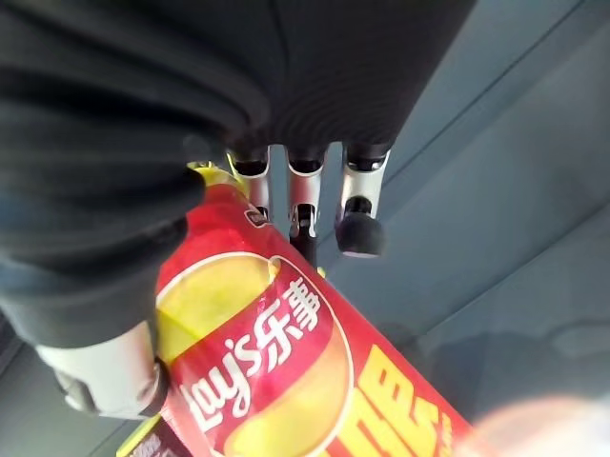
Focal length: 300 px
The spot at [596, 397] appears at a camera distance of 221 millimeters.
In this photo, of the spot at [500, 410] and the spot at [283, 382], the one closer to the camera is the spot at [283, 382].
The 3D distance between the spot at [500, 410] and the spot at [359, 429] comes to 274 millimeters.
From where the picture was taken, the spot at [359, 429] is about 80 millimeters away.
In the real scene, the spot at [596, 397] and the spot at [444, 90] are separated by 338 millimeters, point to point.
In this photo, of the spot at [191, 154] and the spot at [444, 90], the one closer to the camera is the spot at [191, 154].
